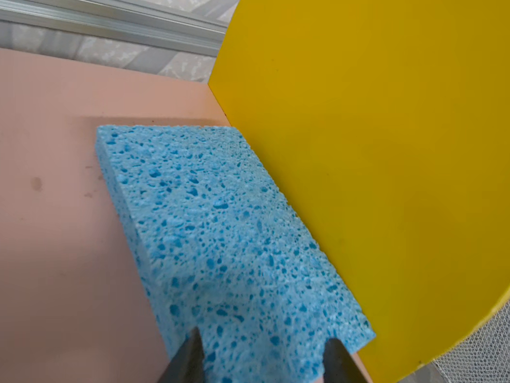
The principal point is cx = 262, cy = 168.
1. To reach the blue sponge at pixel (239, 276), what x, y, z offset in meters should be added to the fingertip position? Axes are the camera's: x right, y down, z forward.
(-0.007, -0.014, 0.028)
